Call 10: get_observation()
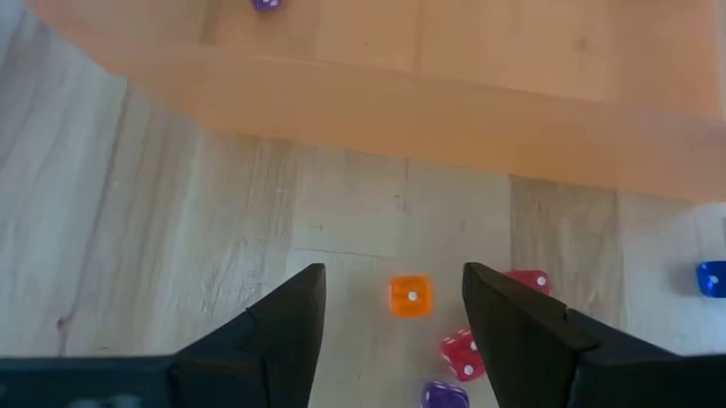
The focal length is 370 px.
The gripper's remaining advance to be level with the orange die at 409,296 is 1.3 centimetres.
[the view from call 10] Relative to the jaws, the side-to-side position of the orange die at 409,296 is 0.5 centimetres to the right.
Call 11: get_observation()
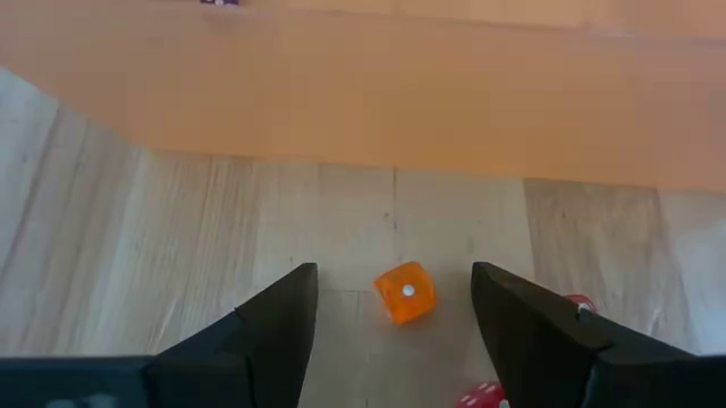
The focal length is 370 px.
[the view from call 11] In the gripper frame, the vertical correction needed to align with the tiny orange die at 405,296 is 0.4 centimetres down.
